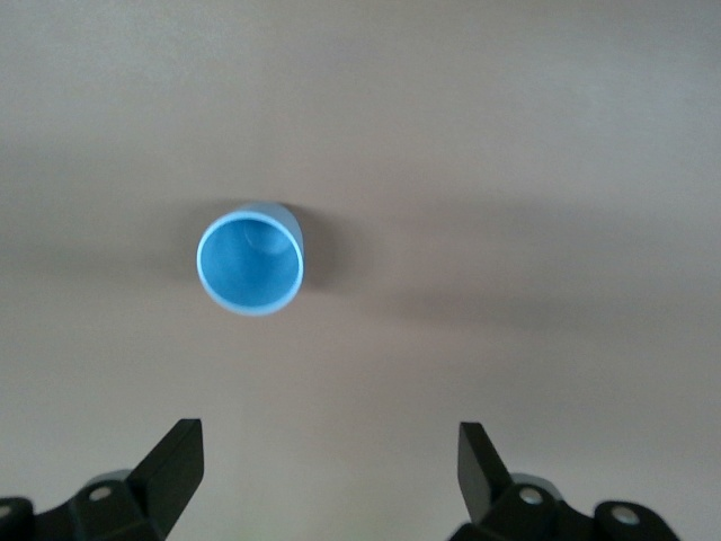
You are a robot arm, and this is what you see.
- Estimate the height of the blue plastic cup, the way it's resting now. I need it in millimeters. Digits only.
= 102
